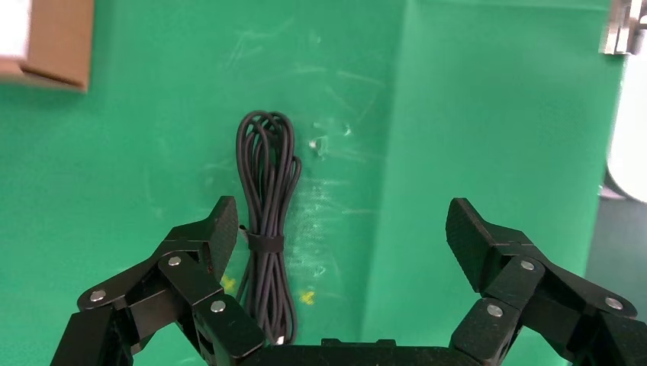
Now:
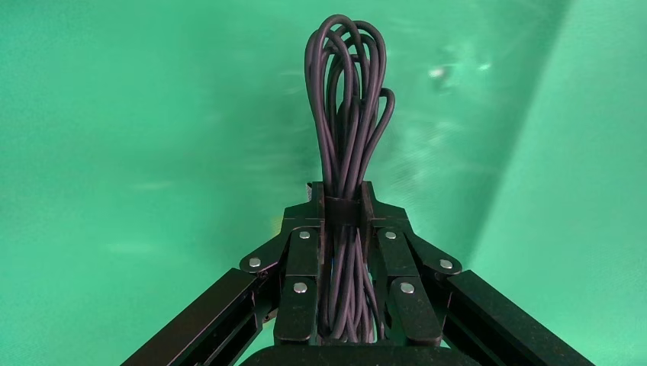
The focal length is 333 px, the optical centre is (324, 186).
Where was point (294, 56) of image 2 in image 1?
[206, 153]
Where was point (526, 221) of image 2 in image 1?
[407, 244]
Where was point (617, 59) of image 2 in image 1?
[446, 107]
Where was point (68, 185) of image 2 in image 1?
[64, 279]
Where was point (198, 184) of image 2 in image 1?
hidden
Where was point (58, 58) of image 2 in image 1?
[41, 188]
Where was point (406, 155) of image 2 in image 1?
[304, 210]
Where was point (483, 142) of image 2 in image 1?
[359, 189]
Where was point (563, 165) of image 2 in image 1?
[425, 195]
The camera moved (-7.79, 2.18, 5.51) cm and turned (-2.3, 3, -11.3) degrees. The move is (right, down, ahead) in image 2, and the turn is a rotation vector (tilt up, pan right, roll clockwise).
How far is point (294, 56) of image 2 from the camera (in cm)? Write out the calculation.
Match in image 1: (206, 153)
Lens distortion: small
With the camera's turn undone = (206, 153) rotated by (2.3, -3, 11.3) degrees = (196, 114)
Shift in x = 196 - 294 = -98 px
Pixels from centre = 196 - 324 = -128 px
Depth = (focal length * move right - pixels from centre * move ahead) / shift = (333 * (-7.79) - (-128) * 5.51) / (-98) = (-2594.07 - (-705.28)) / (-98) = -1888.79 / (-98) = 19.3 cm
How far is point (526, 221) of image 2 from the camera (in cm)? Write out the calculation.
Match in image 1: (407, 244)
Lens distortion: small
With the camera's turn undone = (407, 244) rotated by (2.3, -3, 11.3) degrees = (377, 243)
Shift in x = 377 - 526 = -149 px
Pixels from centre = 377 - 324 = 53 px
Depth = (focal length * move right - pixels from centre * move ahead) / shift = (333 * (-7.79) - 53 * 5.51) / (-149) = (-2594.07 - 292.03) / (-149) = -2886.1 / (-149) = 19.4 cm
